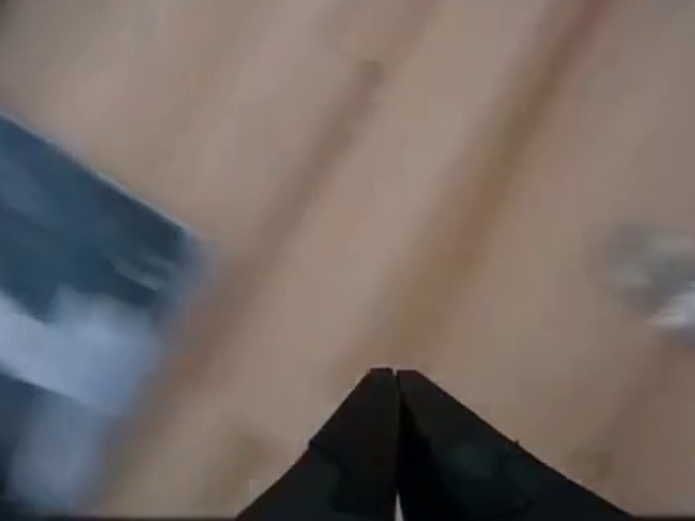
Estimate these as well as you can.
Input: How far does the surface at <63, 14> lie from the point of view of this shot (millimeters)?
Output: 333 mm
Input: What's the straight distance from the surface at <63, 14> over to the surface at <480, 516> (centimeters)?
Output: 35.7 cm
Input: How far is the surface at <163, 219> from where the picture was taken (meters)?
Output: 0.279 m
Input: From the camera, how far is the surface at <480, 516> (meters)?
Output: 0.059 m
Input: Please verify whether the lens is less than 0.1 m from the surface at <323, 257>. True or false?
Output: false
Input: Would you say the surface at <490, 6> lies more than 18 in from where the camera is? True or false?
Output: false
